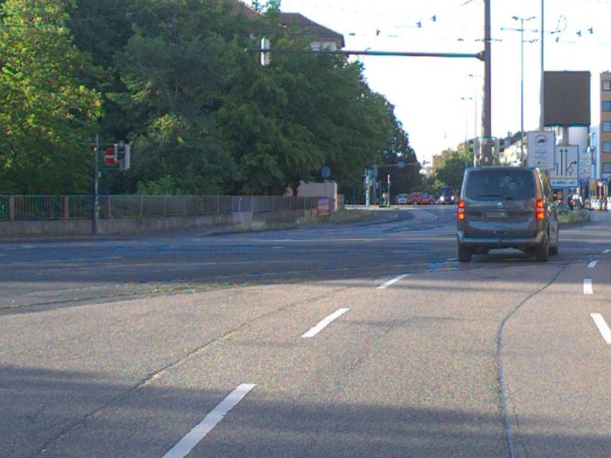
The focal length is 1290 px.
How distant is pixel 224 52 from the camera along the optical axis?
6985 centimetres

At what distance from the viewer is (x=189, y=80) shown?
238 feet

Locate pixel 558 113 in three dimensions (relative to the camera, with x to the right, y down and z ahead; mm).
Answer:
(12977, -5659, 65026)

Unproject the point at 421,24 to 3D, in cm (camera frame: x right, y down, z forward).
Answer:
(292, -496, 3247)

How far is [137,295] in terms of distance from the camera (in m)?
17.3

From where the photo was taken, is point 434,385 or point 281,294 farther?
point 281,294

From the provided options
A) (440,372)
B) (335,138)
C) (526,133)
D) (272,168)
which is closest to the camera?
(440,372)

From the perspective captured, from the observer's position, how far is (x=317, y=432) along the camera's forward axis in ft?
26.4

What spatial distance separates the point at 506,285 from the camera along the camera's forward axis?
1879 centimetres

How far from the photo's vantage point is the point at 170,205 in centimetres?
5549

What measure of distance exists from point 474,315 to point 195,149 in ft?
153

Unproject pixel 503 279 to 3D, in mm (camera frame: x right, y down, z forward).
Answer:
(3077, 765, 19920)

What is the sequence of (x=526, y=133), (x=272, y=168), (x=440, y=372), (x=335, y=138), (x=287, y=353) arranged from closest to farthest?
1. (x=440, y=372)
2. (x=287, y=353)
3. (x=526, y=133)
4. (x=272, y=168)
5. (x=335, y=138)

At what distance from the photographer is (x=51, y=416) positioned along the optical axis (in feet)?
28.3

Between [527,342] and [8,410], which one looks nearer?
[8,410]

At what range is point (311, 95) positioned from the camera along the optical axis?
237ft

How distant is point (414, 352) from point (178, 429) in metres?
3.77

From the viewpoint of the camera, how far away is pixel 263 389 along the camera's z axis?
9510mm

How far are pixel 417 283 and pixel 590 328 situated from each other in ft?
20.0

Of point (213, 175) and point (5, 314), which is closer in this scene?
point (5, 314)

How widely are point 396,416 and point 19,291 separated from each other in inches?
432

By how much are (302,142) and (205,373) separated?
60801mm

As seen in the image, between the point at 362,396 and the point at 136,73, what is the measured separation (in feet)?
178
